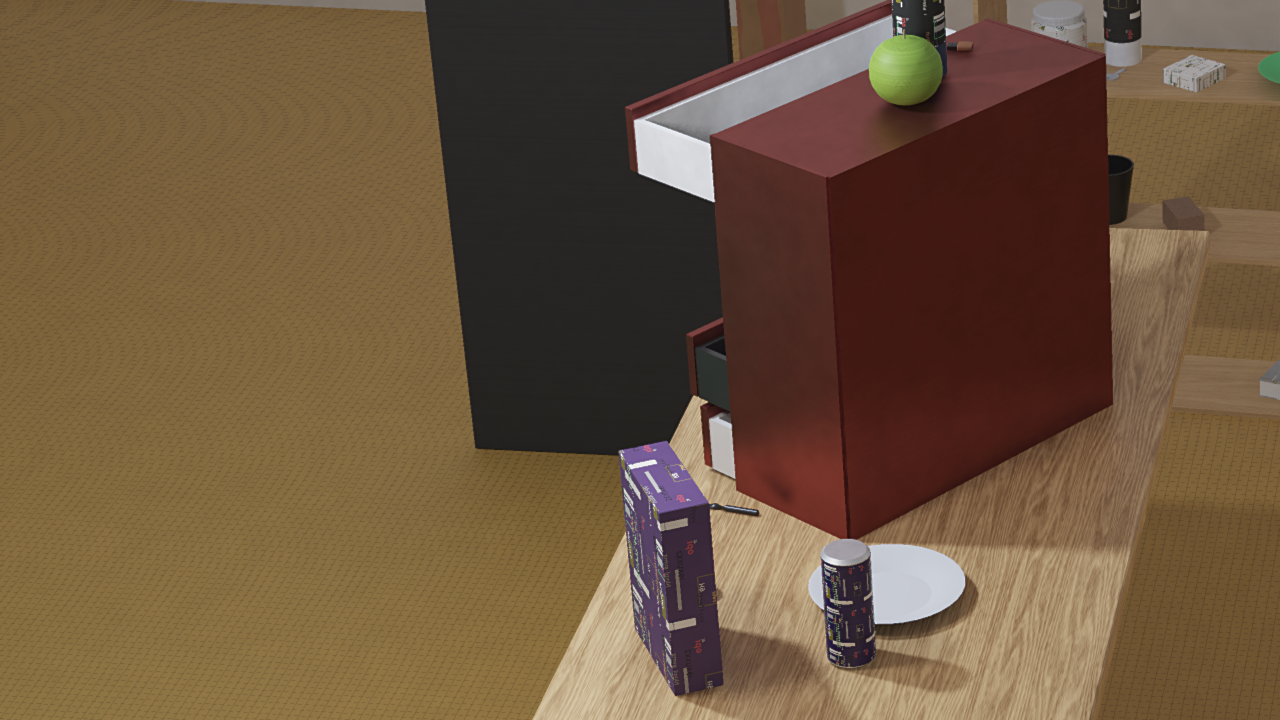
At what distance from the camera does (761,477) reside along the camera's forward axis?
4.063m

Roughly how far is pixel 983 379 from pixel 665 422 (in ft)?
5.622

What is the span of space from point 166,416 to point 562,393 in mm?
750

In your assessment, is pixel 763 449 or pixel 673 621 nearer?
pixel 673 621

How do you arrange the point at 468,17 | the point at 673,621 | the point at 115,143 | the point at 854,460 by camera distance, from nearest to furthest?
the point at 673,621
the point at 854,460
the point at 468,17
the point at 115,143

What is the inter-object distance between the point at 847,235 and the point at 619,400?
6.339 ft

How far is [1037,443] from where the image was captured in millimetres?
4154

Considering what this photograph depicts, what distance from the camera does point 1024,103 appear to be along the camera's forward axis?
3.958 metres

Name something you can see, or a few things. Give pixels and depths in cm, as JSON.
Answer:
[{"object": "box", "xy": [671, 567], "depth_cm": 364.8}]

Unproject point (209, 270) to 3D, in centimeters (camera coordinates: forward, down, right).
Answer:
(657.2, -16.8, -80.7)

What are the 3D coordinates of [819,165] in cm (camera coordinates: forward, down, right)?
(381.1, -21.1, 19.5)

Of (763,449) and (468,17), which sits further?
(468,17)

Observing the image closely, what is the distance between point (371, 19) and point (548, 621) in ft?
8.780

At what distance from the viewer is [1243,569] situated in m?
5.296

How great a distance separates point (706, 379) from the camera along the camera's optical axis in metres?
4.097

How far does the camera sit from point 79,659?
5.329m

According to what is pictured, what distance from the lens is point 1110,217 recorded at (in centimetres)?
575.3

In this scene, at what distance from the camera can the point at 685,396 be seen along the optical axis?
224.21 inches
